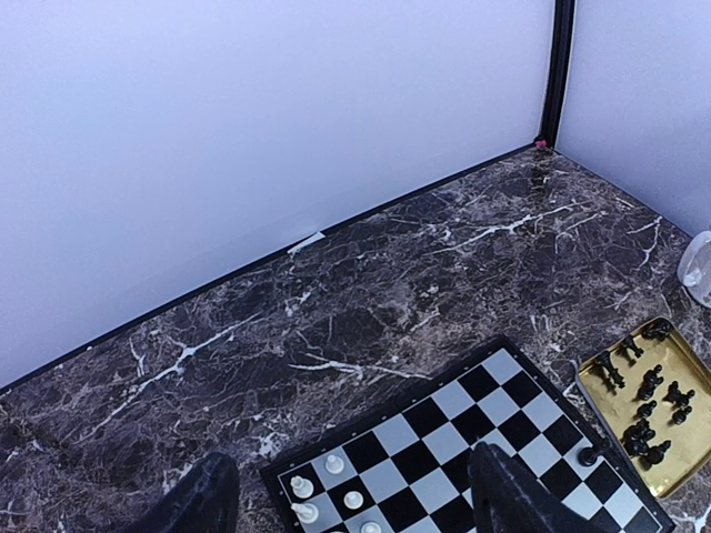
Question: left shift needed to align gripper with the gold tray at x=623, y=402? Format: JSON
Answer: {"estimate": false}

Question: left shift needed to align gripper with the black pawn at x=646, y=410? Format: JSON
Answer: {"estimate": false}

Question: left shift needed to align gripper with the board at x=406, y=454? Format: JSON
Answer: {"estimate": false}

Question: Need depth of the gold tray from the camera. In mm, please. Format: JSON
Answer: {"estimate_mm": 311}

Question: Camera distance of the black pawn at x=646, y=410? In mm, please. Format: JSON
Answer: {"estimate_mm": 293}

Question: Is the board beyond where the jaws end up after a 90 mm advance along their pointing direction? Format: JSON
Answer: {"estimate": true}

